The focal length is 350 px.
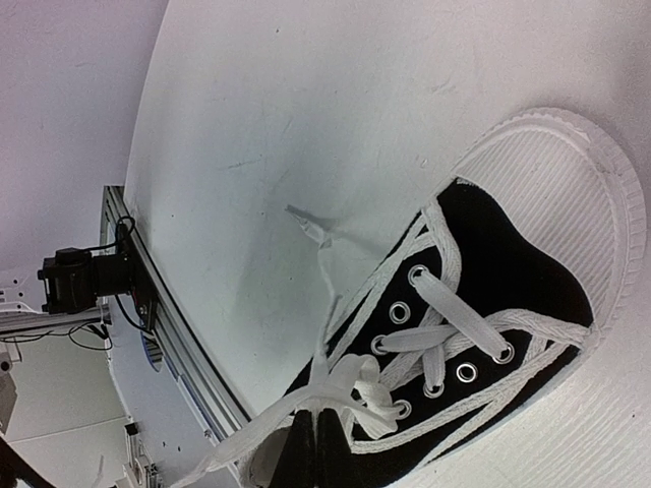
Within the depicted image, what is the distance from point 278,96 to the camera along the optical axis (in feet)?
0.820

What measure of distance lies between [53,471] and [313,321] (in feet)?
6.614

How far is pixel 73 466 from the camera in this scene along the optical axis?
50.26 inches

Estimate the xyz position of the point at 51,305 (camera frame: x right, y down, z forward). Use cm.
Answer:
(-35.8, 8.1, 37.2)

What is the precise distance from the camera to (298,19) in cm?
22.9

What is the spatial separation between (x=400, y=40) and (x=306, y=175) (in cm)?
10.7

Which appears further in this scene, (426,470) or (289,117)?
(289,117)

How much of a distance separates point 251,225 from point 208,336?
0.504 ft

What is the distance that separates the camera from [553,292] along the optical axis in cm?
9.9

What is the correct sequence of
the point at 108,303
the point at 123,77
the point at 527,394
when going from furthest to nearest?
the point at 108,303
the point at 123,77
the point at 527,394

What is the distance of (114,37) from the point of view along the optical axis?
41.7 centimetres

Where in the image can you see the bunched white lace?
(356, 381)

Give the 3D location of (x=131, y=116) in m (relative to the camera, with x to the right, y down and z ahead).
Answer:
(-0.322, -0.222, 0.519)

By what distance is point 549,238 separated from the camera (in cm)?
10.0

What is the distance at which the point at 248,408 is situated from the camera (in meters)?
0.315

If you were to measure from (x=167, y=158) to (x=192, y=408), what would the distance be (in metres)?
0.316

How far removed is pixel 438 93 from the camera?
16.2 cm

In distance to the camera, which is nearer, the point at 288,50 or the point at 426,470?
the point at 426,470
